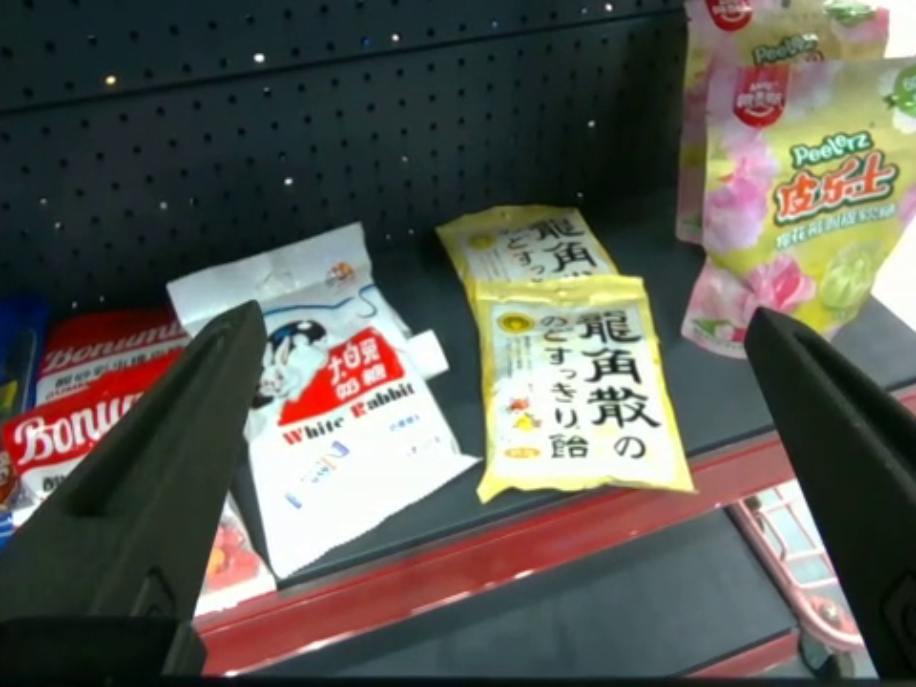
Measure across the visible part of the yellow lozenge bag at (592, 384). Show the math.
Real size ~ 12.1 cm
Opposite edges: (483, 391), (663, 381)
Size in the image = sqrt((663 - 483)**2 + (391 - 381)**2) = 180 px
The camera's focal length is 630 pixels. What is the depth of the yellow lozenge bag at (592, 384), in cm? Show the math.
Distance from the camera = focal length * real size / size in the image = 630 * 12.1 / 180 = 42.4 cm
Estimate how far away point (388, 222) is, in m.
0.544
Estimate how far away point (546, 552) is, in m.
0.399
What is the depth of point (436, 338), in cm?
47.7
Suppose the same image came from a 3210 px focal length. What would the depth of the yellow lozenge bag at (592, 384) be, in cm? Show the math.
Distance from the camera = focal length * real size / size in the image = 3210 * 12.1 / 180 = 215.8 cm
